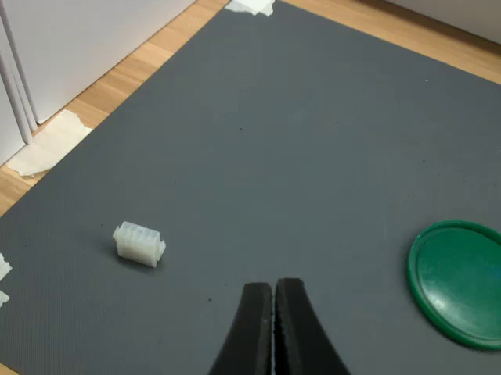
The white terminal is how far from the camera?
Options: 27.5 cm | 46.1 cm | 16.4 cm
27.5 cm
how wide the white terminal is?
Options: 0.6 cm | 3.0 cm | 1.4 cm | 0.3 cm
3.0 cm
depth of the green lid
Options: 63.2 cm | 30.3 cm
30.3 cm
